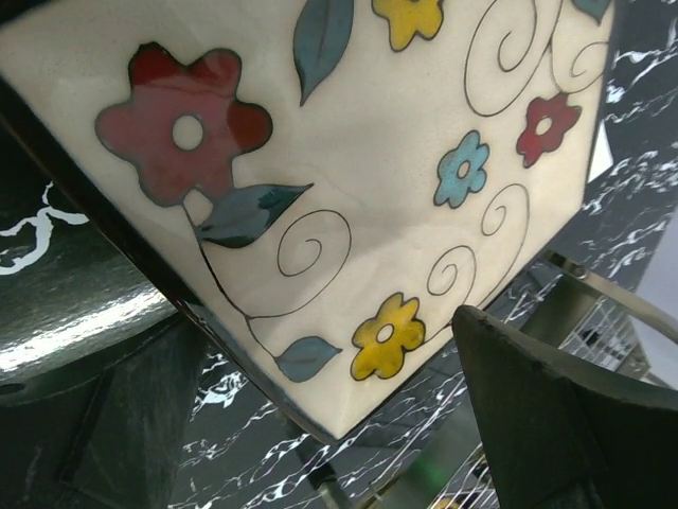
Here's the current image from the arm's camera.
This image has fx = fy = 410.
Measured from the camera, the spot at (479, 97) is 16.3 centimetres away.
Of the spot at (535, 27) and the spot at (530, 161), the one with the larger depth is the spot at (530, 161).
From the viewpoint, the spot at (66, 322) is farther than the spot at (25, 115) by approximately 9.5 centimetres.
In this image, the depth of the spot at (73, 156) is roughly 8.4 centimetres.
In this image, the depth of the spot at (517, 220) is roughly 23.0 centimetres.
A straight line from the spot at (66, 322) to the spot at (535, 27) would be 22.7 centimetres long.
